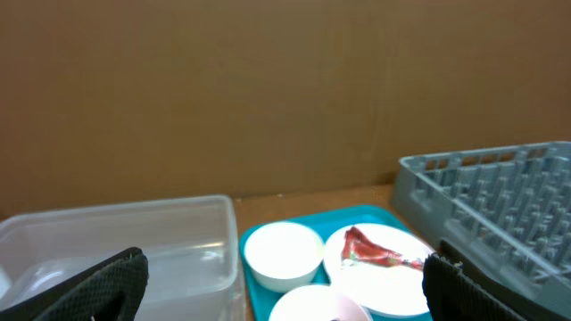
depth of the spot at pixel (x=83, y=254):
0.461 meters
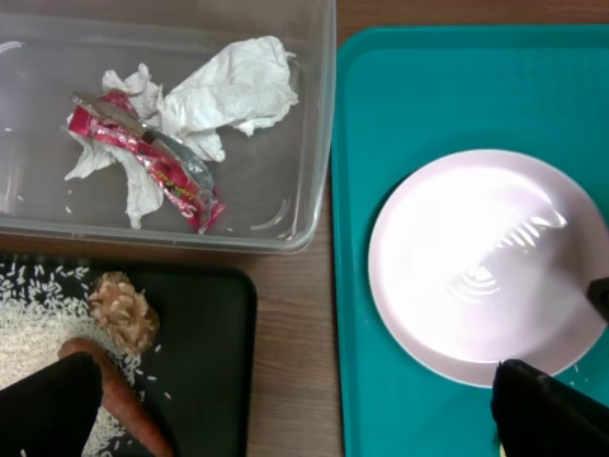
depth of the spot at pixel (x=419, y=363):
0.347 meters
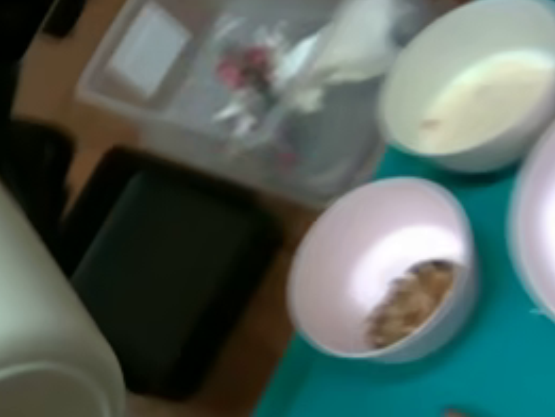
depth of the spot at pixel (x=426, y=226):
0.447 meters
